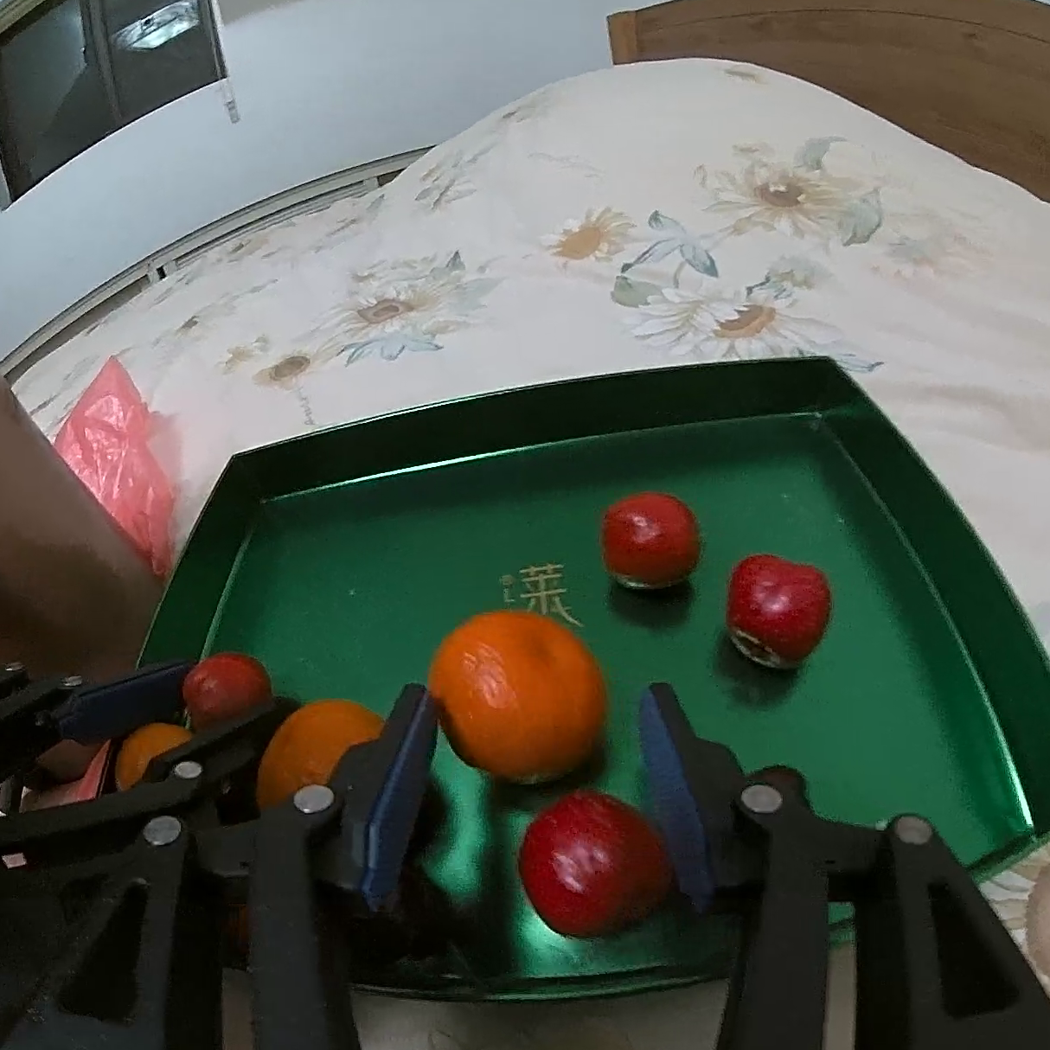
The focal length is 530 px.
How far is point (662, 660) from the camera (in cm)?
16.1
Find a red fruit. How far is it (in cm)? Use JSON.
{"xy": [596, 861], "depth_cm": 9.7}
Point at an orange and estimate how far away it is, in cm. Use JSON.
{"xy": [520, 694], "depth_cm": 11.7}
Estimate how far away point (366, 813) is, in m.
0.074
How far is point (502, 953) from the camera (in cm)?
10.8
